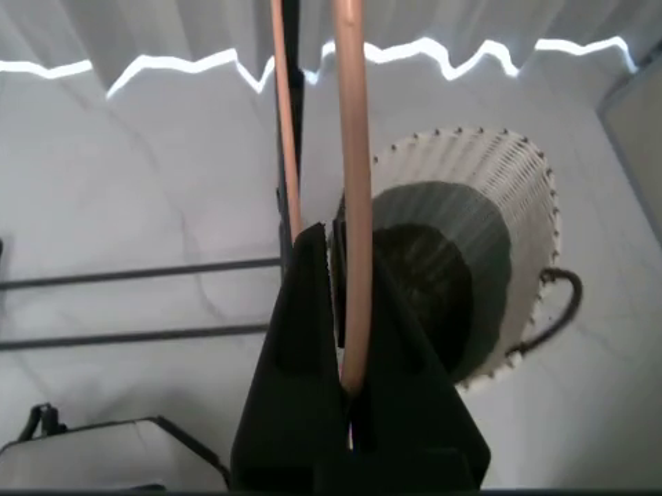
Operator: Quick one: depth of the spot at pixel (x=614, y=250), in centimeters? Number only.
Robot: 120.4
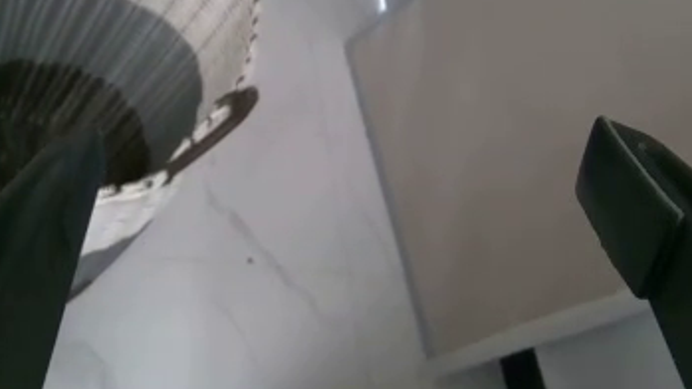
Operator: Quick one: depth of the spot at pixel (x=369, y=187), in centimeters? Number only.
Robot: 141.1
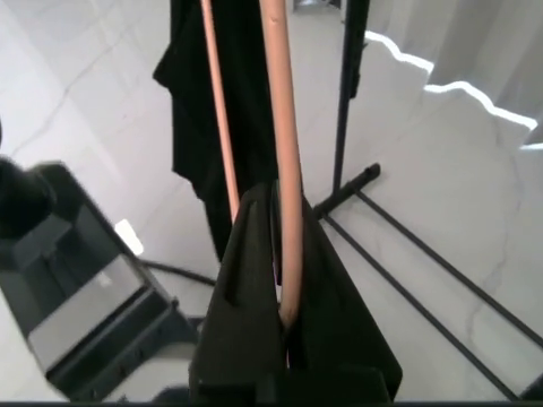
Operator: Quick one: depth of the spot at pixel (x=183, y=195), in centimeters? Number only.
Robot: 129.4
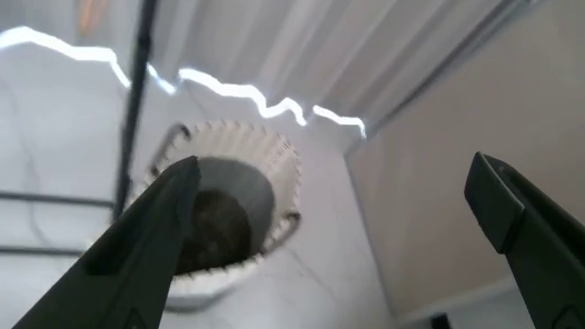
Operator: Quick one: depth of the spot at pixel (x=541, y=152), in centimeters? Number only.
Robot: 106.4
